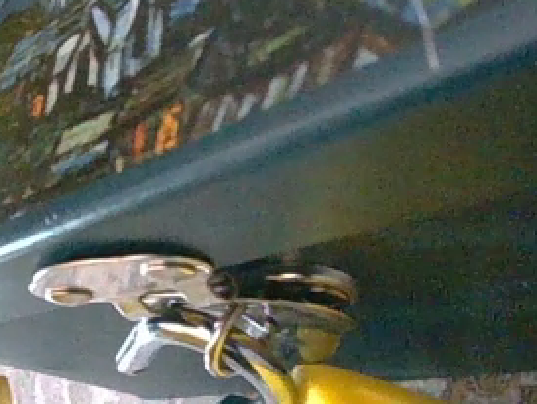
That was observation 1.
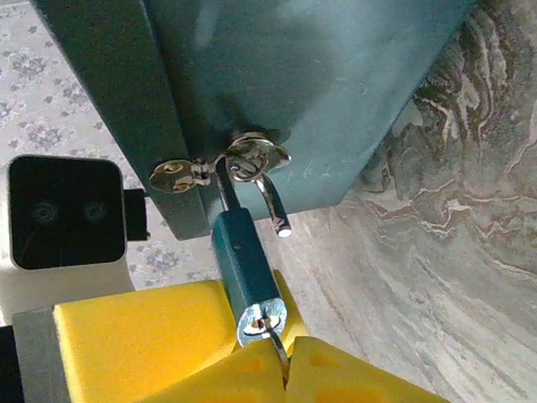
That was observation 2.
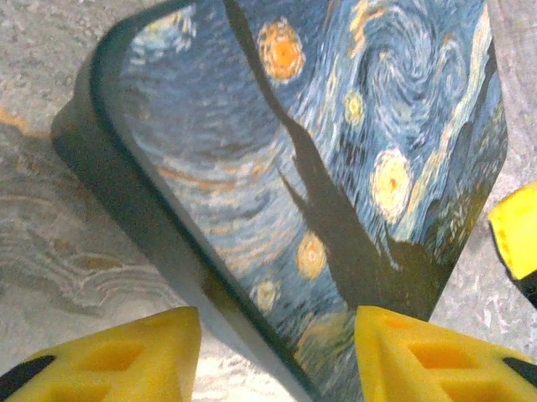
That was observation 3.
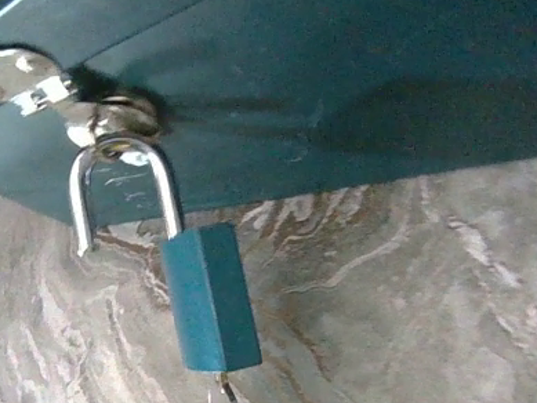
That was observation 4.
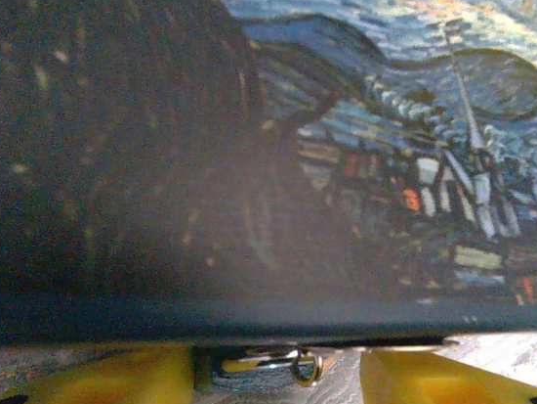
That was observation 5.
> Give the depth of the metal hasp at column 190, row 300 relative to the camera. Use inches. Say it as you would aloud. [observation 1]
Three inches
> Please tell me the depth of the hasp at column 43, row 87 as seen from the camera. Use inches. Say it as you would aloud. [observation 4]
Four inches
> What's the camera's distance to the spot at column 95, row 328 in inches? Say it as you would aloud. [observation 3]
Five inches
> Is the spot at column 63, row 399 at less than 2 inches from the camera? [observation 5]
No
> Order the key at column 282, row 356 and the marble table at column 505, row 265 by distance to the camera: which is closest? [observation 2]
The key
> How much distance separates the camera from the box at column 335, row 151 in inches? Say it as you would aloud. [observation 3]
Three inches
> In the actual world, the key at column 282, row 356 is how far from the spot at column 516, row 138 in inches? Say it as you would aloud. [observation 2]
Three inches
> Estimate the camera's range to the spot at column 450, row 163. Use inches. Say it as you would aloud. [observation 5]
Two inches
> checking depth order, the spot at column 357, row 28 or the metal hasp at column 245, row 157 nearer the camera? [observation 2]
The spot at column 357, row 28
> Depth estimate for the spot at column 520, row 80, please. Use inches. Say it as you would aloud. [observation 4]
Three inches
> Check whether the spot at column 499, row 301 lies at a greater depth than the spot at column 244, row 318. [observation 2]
Yes
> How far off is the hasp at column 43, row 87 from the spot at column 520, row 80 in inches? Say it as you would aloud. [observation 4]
Three inches
